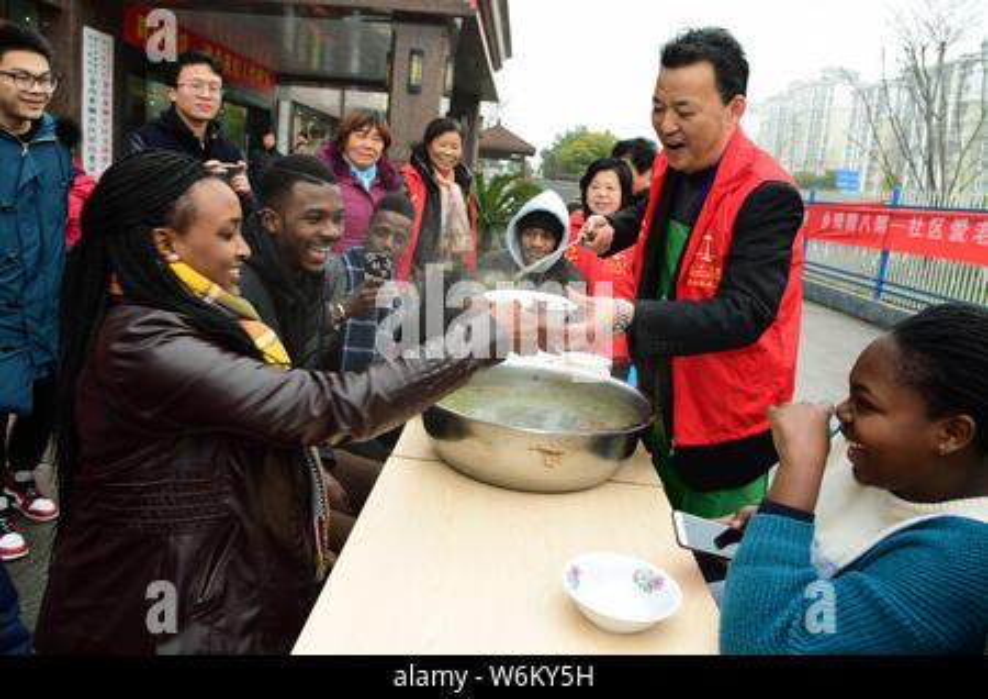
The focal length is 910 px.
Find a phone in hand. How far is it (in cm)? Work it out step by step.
Location: (705, 535)
Opposite edges: (672, 522), (736, 548)
Size in pixels = sqrt((736 - 672)**2 + (548 - 522)**2) = 69 px
Physical size ~ 11.6 cm
Depth = focal length * physical size / size in pixels = 910 * 11.6 / 69 = 153.0 cm
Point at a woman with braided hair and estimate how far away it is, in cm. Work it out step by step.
Location: (203, 427)
Opposite edges: (185, 651), (216, 181)
Size in pixels = sqrt((216 - 185)**2 + (651 - 181)**2) = 471 px
Physical size ~ 79.1 cm
Depth = focal length * physical size / size in pixels = 910 * 79.1 / 471 = 152.8 cm
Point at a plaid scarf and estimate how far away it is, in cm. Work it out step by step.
Location: (271, 359)
Opposite edges: (183, 262), (328, 570)
Size in pixels = sqrt((328 - 183)**2 + (570 - 262)**2) = 340 px
Physical size ~ 61.2 cm
Depth = focal length * physical size / size in pixels = 910 * 61.2 / 340 = 163.8 cm
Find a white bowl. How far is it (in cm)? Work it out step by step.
Location: (620, 592)
Opposite edges: (563, 577), (679, 605)
Size in pixels = sqrt((679 - 563)**2 + (605 - 577)**2) = 119 px
Physical size ~ 18.5 cm
Depth = focal length * physical size / size in pixels = 910 * 18.5 / 119 = 141.5 cm
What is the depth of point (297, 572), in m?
1.663
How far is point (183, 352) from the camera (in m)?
1.429
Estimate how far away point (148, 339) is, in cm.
143.0
